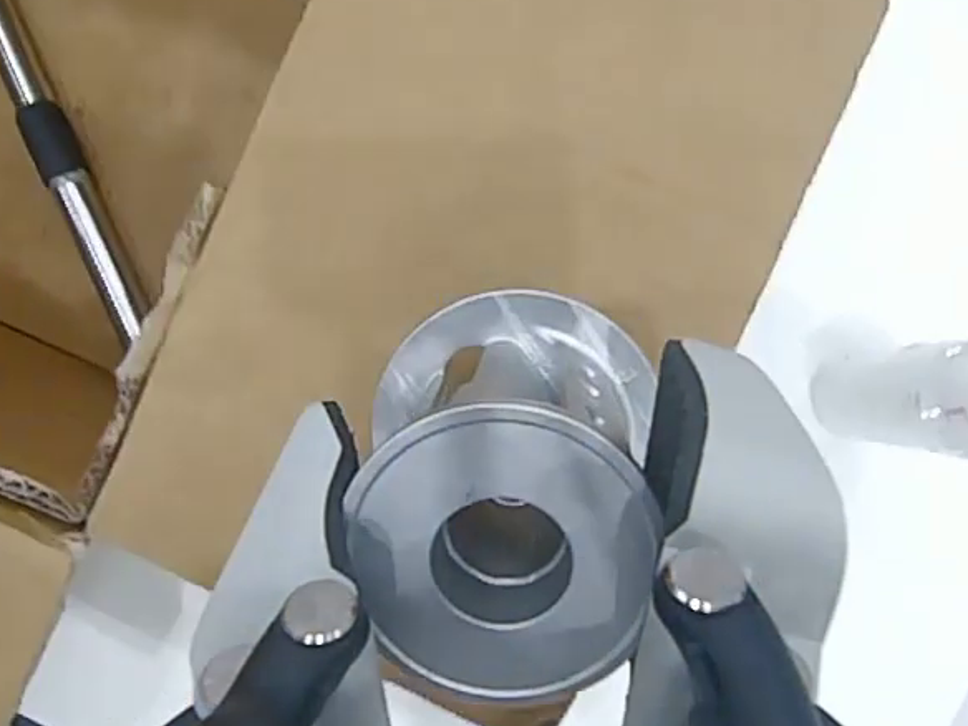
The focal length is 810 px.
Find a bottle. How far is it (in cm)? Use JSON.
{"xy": [967, 400], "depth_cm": 23.3}
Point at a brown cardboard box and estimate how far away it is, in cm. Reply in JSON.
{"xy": [577, 42], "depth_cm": 18.1}
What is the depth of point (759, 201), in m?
0.181
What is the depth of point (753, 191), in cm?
18.1
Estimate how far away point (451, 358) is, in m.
0.140
